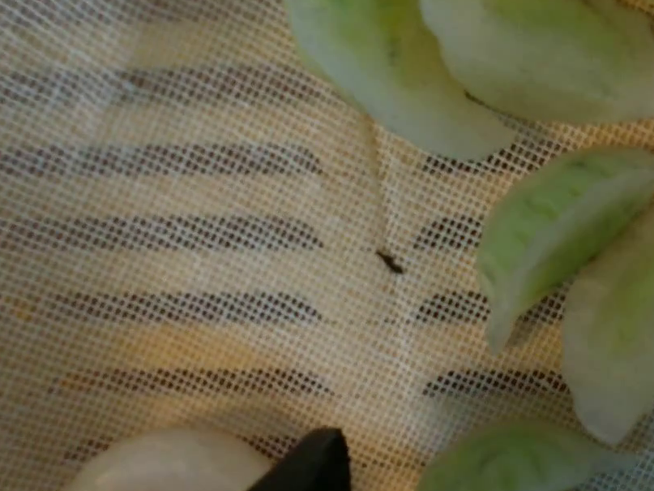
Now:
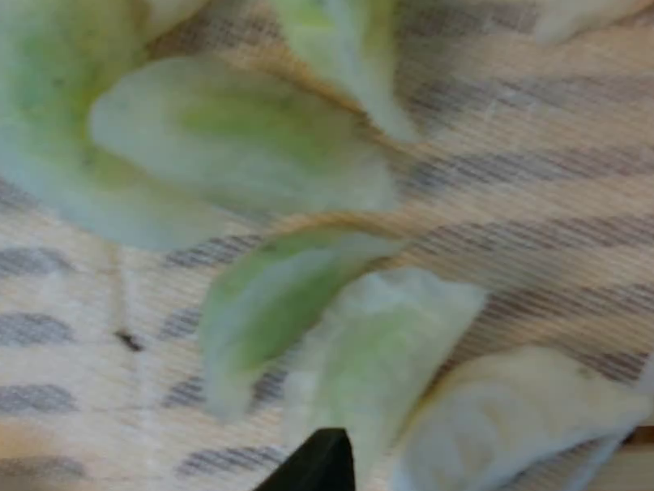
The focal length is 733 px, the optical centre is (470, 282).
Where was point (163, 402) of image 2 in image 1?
[422, 329]
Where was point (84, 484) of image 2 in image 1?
[331, 415]
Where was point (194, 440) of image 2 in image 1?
[454, 369]
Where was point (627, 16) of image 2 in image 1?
out of view
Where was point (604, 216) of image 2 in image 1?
out of view
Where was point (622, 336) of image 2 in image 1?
out of view
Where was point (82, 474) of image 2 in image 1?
[329, 403]
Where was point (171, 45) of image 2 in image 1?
out of view
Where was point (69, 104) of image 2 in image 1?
out of view
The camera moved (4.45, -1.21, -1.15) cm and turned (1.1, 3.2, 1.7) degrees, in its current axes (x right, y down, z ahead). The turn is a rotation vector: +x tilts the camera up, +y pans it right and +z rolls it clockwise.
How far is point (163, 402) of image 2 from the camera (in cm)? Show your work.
In image 1: (422, 329)
Lens distortion: small
Corrected for the turn = (422, 329) rotated by (-1.1, -3.2, -1.7) degrees = (382, 345)
Parallax in x = 382 − 163 = 219 px
Pixels from centre = 382 − 470 = -88 px
Depth = (focal length × move right − pixels from centre × move ahead) ÷ parallax = (733 × 4.45 − (-88) × (-1.15)) ÷ 219 = (3261.85 − 101.2) ÷ 219 = 3160.65 ÷ 219 = 14.4 cm
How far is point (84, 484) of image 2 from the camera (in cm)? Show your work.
In image 1: (331, 415)
Lens distortion: small
Corrected for the turn = (331, 415) rotated by (-1.1, -3.2, -1.7) degrees = (292, 436)
Parallax in x = 292 − 84 = 208 px
Pixels from centre = 292 − 470 = -178 px
Depth = (focal length × move right − pixels from centre × move ahead) ÷ parallax = (733 × 4.45 − (-178) × (-1.15)) ÷ 208 = (3261.85 − 204.7) ÷ 208 = 3057.15 ÷ 208 = 14.7 cm
